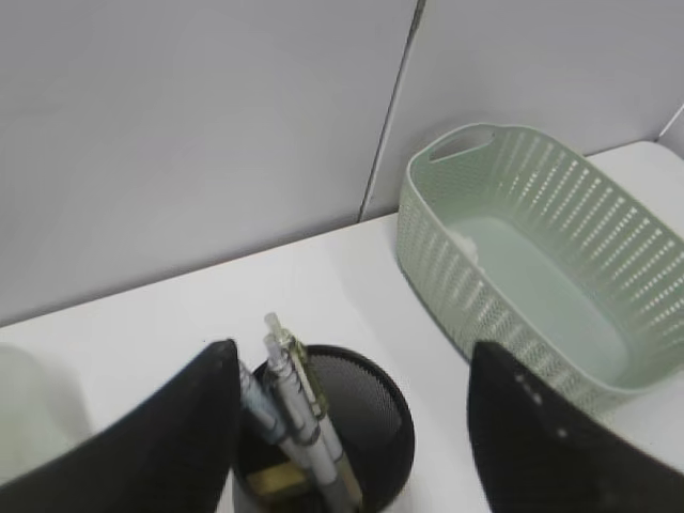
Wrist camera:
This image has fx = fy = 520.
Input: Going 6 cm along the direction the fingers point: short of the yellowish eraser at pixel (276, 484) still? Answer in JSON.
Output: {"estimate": true}
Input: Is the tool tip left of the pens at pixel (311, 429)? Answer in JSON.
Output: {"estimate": false}
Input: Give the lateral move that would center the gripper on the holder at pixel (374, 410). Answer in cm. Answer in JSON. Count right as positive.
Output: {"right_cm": 1.3}
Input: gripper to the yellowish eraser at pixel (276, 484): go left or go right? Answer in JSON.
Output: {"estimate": "left"}
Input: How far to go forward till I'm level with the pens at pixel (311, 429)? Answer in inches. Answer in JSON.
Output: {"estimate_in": 4.0}
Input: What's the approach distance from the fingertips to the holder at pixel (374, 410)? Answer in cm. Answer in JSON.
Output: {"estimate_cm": 12.1}
